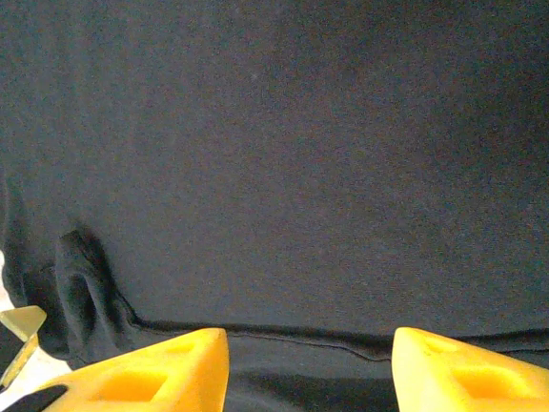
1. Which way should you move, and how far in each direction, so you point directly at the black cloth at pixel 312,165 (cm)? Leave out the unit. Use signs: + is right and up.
+0.1, +2.0
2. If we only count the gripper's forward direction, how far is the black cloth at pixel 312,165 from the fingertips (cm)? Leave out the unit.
7.7
